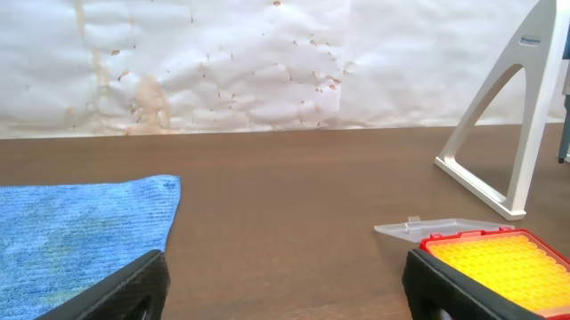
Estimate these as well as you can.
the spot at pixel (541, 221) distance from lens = 40.1 centimeters.
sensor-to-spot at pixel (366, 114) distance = 65.3 centimeters.
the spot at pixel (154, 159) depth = 49.6 centimeters.
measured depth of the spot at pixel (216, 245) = 33.3 centimeters.
